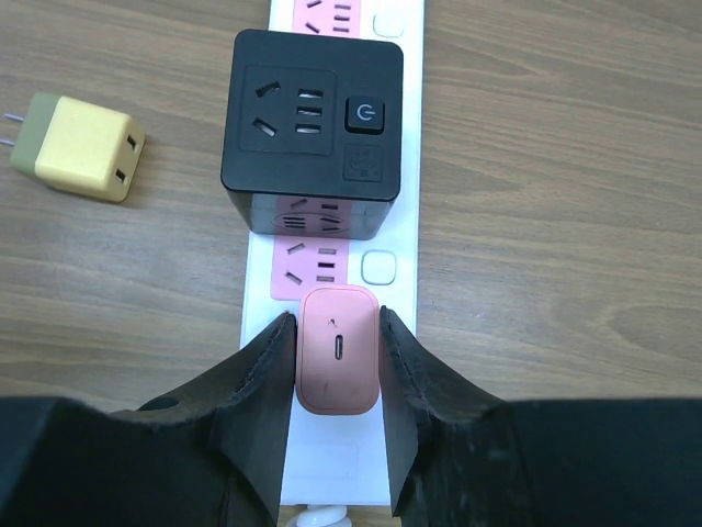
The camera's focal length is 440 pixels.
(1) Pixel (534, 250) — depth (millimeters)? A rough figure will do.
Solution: approximately 235 millimetres
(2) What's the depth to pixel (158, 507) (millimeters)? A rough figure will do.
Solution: approximately 55 millimetres
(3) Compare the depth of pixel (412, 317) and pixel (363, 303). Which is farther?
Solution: pixel (412, 317)
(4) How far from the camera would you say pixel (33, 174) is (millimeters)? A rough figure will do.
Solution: approximately 197 millimetres
